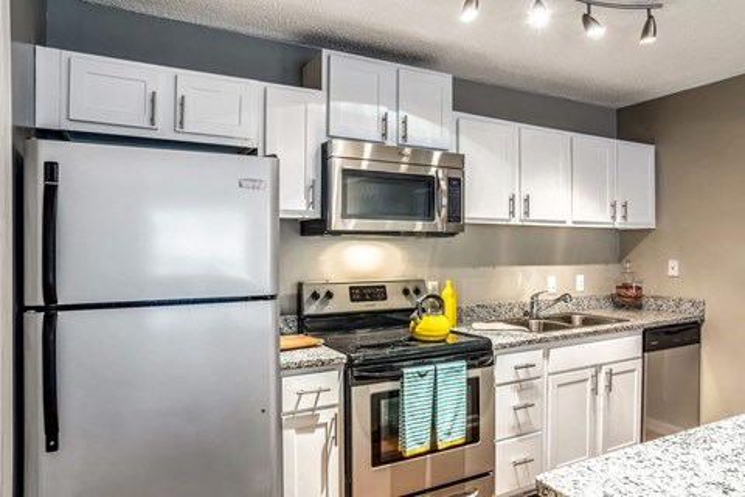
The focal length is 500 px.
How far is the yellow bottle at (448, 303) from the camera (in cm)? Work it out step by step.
Edges: (446, 279), (455, 326)
Real size: about 27.5 cm
Size in the image = sqrt((455 - 446)^2 + (326 - 279)^2) = 48 px
Depth = focal length * real size / size in the image = 500 * 27.5 / 48 = 286.5 cm
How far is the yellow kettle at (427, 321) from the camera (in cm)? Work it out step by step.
Edges: (430, 293), (430, 342)
Real size: about 23.8 cm
Size in the image = 342 - 293 = 49 px
Depth = focal length * real size / size in the image = 500 * 23.8 / 49 = 242.9 cm
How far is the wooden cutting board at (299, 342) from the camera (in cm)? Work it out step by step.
Edges: (279, 345), (322, 340)
Real size: about 20.2 cm
Size in the image = sqrt((322 - 279)^2 + (345 - 340)^2) = 43 px
Depth = focal length * real size / size in the image = 500 * 20.2 / 43 = 234.9 cm
